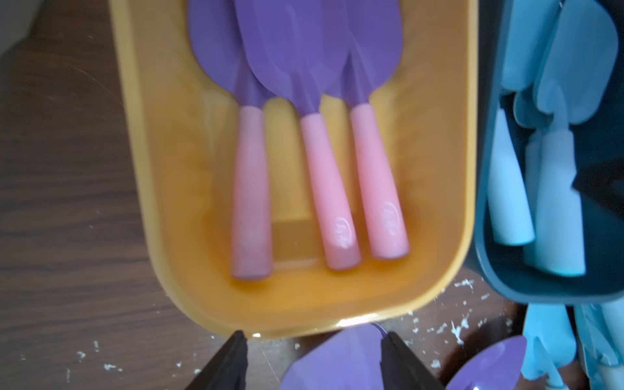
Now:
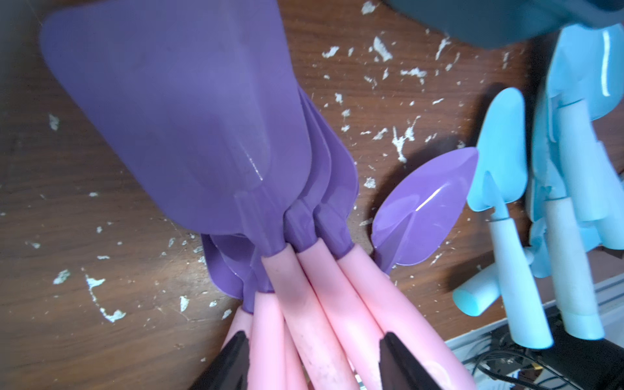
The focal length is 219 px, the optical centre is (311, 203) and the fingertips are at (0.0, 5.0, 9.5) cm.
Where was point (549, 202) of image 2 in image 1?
[603, 367]
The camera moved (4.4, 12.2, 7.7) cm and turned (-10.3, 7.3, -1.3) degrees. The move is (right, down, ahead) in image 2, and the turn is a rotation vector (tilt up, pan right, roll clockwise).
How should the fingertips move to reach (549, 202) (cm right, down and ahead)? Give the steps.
In image 1: (603, 367)
Lens distortion: small, but non-square pixels can throw off triangulation
Depth ≈ 20.1 cm
Right of the camera ≈ 22.0 cm
Down from the camera ≈ -0.1 cm
From the fingertips = (right, down, depth) - fingertips = (22.0, -0.1, 20.1) - (0.0, 5.0, 9.5) = (22.0, -5.1, 10.6) cm
Between the fingers? no
